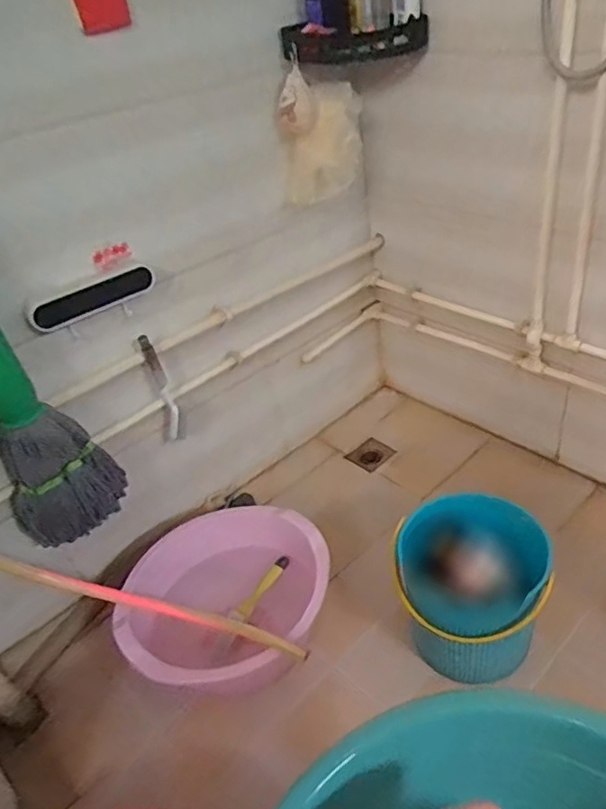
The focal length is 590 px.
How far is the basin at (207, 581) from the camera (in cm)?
113.4
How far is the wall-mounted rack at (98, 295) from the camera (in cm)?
102.5
